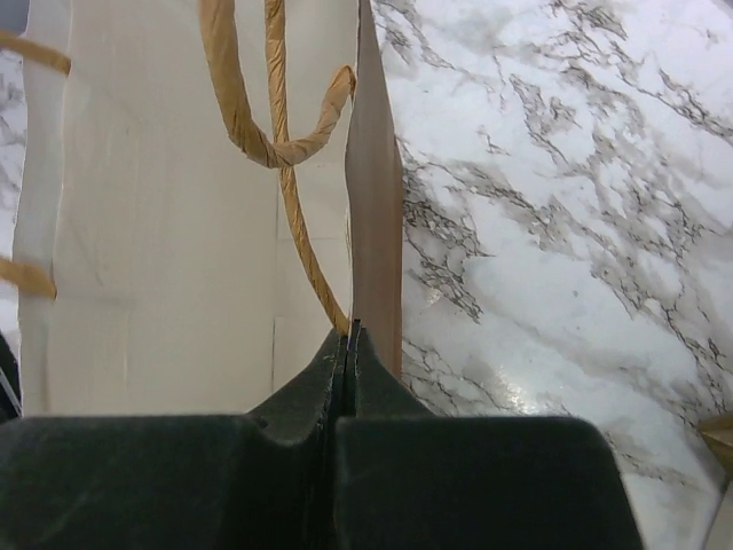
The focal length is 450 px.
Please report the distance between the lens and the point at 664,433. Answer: Approximately 34.3cm.
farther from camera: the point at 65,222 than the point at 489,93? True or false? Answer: True.
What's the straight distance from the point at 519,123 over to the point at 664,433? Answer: Somewhere around 27.8cm.
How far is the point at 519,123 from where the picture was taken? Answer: Depth: 39.2cm.
